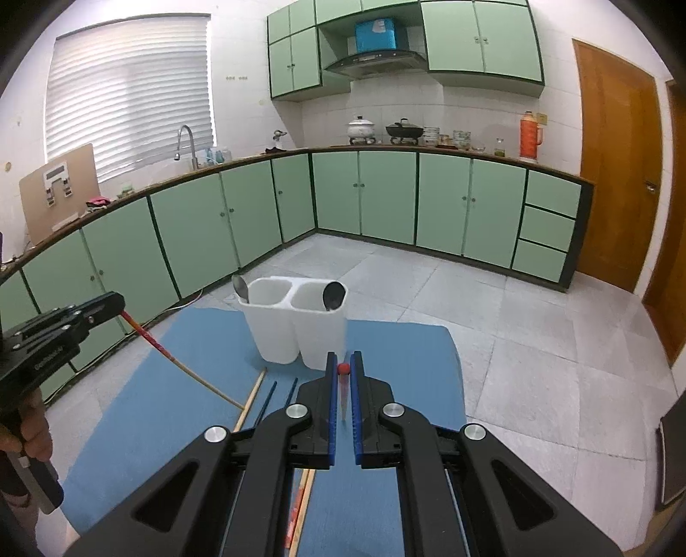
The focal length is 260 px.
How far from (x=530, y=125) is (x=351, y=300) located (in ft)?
5.162

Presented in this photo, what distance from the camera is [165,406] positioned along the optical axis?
1.081 ft

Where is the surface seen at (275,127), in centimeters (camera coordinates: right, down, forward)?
(-67.3, -163.6, 218.9)

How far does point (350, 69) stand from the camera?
1576 mm

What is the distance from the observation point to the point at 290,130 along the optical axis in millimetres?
2343

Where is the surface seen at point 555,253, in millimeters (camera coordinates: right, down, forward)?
(1369, -248, 1276)

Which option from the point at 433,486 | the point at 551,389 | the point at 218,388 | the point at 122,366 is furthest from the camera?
the point at 122,366

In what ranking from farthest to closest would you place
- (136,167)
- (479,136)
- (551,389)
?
(479,136)
(136,167)
(551,389)

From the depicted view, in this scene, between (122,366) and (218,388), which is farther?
(122,366)

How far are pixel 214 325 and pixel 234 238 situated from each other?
4.280 ft

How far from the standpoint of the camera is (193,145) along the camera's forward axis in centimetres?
147.8

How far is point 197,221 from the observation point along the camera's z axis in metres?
1.384

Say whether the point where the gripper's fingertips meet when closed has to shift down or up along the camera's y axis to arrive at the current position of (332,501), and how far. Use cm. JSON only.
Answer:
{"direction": "down", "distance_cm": 19.8}

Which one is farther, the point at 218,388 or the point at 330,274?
the point at 330,274

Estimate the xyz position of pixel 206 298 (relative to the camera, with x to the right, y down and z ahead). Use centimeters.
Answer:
(-89.0, 4.0, 154.1)

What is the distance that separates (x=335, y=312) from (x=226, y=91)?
239.3 centimetres

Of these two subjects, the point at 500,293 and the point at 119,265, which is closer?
the point at 119,265

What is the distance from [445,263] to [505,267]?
44.0 cm

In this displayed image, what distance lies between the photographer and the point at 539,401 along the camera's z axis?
77.2 cm

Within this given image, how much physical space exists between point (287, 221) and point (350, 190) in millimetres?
567

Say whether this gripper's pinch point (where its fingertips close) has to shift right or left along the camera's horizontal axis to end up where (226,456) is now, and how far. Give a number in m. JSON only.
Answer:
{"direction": "left", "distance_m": 0.031}

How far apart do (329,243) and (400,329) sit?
70.39 inches

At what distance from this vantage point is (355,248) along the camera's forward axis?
2.053 m

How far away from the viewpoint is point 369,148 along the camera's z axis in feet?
5.609

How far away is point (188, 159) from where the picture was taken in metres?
1.582

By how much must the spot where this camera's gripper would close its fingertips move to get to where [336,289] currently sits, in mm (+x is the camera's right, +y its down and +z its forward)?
(-11, -40, 245)

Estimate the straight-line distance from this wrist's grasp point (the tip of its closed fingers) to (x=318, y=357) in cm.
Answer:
26.6
